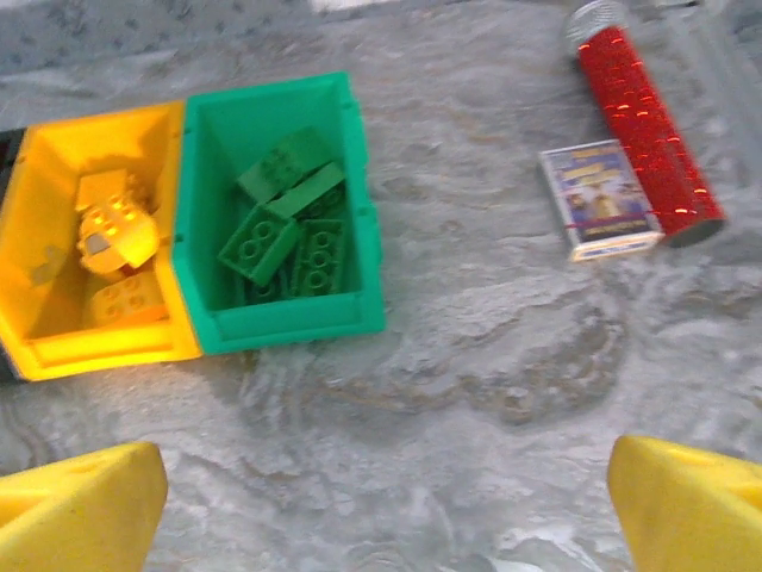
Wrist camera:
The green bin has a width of 0.121 m.
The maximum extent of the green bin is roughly 0.184 m.
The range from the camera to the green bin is 0.294 m.
